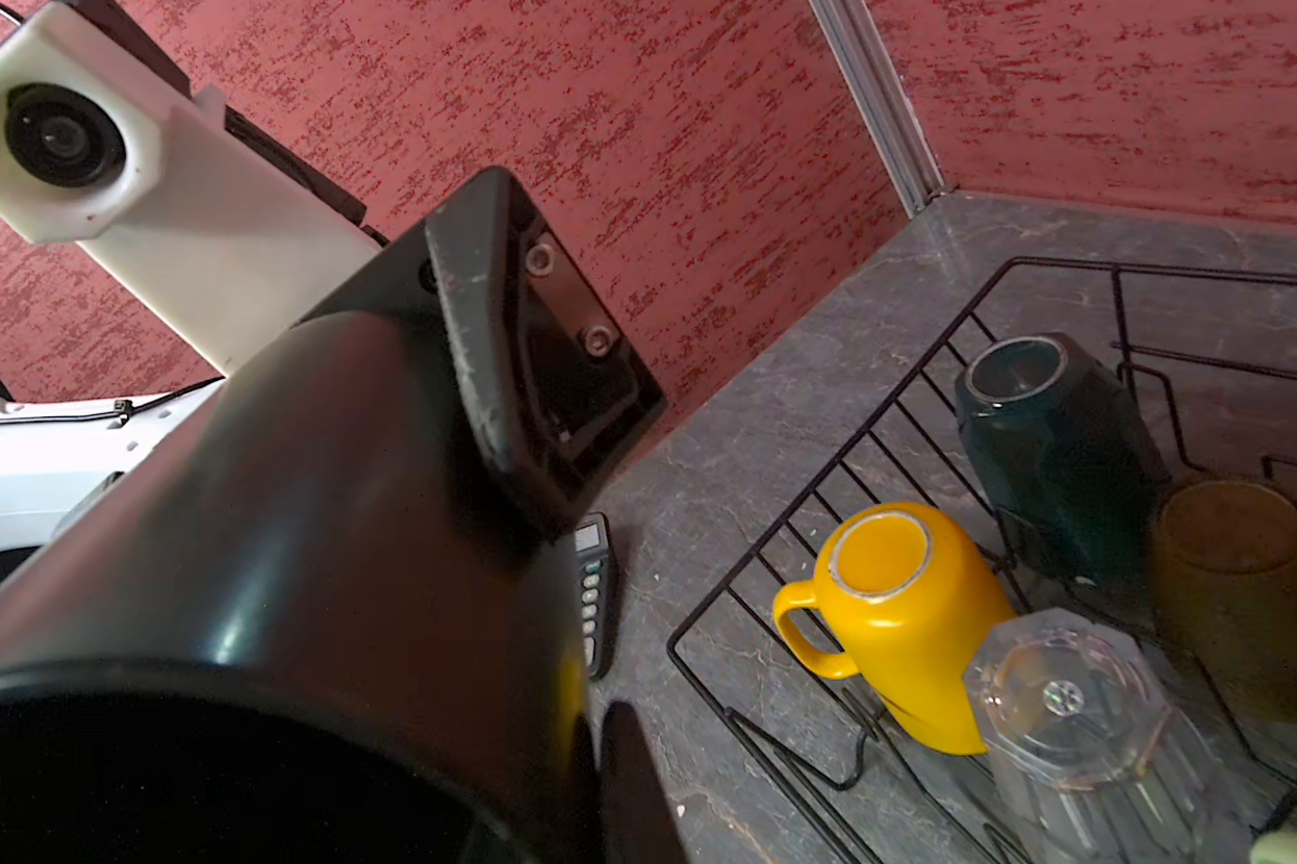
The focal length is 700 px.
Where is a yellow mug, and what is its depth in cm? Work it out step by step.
Location: (909, 596)
Edge pixels: (871, 686), (970, 536)
Apparent size = √((970 - 871)² + (686 - 536)²) = 180 px
Physical size ≈ 8.5 cm
Depth = focal length × physical size / apparent size = 700 × 8.5 / 180 = 33.1 cm
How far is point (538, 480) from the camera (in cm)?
9.5
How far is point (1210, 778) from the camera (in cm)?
26.4
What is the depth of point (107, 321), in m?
0.67
